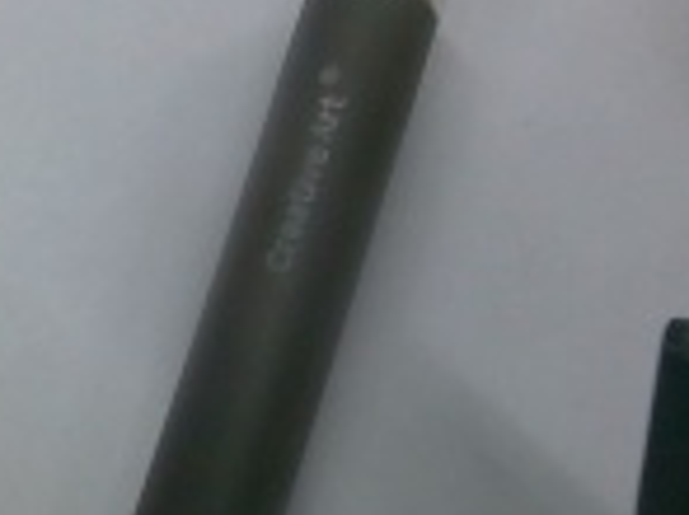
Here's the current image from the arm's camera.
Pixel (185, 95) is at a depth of 6.2 inches.
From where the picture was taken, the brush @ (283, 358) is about 5.2 inches away.
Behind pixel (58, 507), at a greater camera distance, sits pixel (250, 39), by 0.8 inches.
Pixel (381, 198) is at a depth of 5.6 inches.
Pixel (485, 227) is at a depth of 6.0 inches.
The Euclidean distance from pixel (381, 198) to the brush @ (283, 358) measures 1.0 inches.
